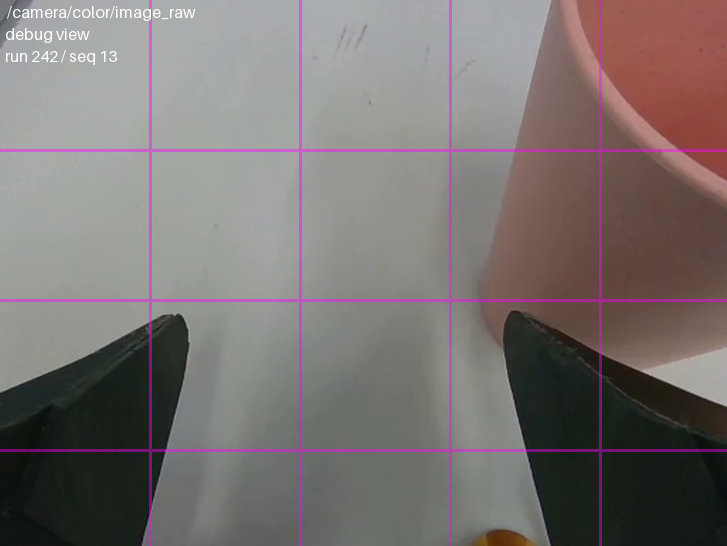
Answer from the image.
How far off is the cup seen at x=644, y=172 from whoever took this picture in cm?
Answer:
8.6 centimeters.
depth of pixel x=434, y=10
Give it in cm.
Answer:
27.2 centimeters.
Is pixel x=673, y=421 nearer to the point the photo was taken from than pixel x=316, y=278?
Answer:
Yes.
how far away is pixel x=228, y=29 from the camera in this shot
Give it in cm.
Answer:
26.5 centimeters.
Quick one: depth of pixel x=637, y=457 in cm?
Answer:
8.3 centimeters.
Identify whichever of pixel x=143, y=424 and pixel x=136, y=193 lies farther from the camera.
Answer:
Pixel x=136, y=193.
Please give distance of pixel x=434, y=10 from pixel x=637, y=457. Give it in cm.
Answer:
24.5 centimeters.
